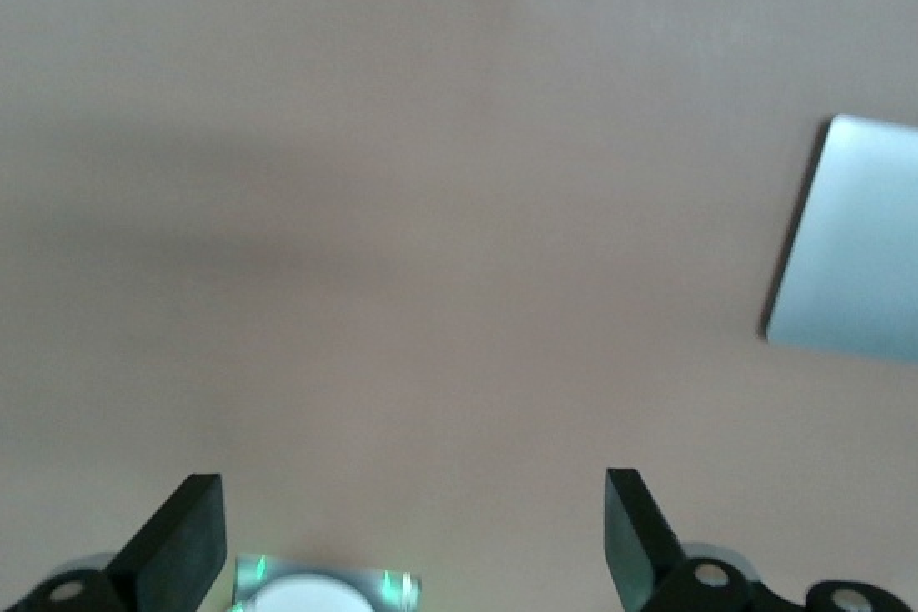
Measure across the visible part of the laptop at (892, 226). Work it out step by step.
True size: about 21.3 cm
Opposite edges: (874, 355), (907, 127)
Size in pixels = sqrt((907 - 874)^2 + (355 - 127)^2) = 230 px
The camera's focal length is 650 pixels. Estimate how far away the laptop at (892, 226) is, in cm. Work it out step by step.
Distance from the camera = focal length * true size / size in pixels = 650 * 21.3 / 230 = 60.2 cm
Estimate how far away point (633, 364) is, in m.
0.613
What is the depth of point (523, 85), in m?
0.539
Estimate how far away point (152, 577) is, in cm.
11.6
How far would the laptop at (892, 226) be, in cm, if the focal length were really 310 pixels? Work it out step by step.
Distance from the camera = focal length * true size / size in pixels = 310 * 21.3 / 230 = 28.7 cm
